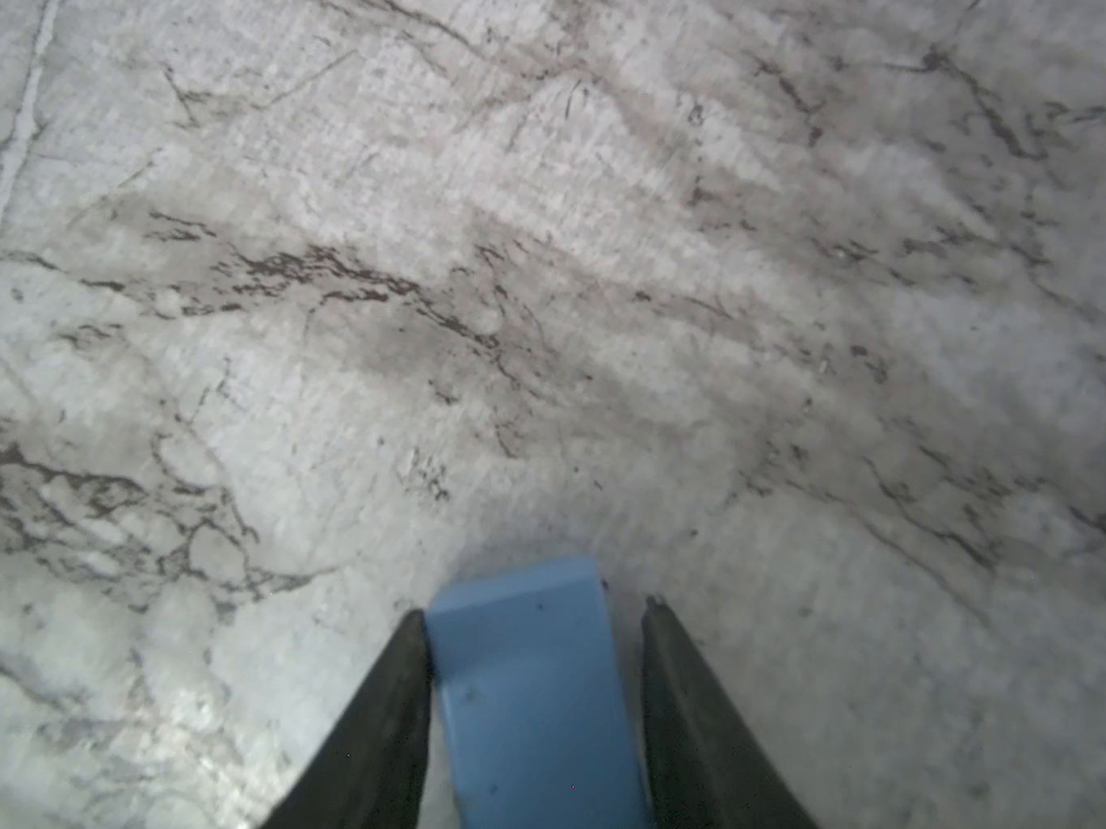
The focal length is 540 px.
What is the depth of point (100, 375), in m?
0.113
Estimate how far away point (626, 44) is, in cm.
11.7
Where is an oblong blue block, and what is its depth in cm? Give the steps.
Location: (538, 732)
Endpoints: (445, 727), (622, 694)
Size in the image = sqrt((622 - 445)^2 + (727 - 694)^2) = 180 px
Real size: about 2.7 cm
Depth = focal length * real size / size in the image = 540 * 2.7 / 180 = 8.1 cm
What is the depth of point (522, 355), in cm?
10.8
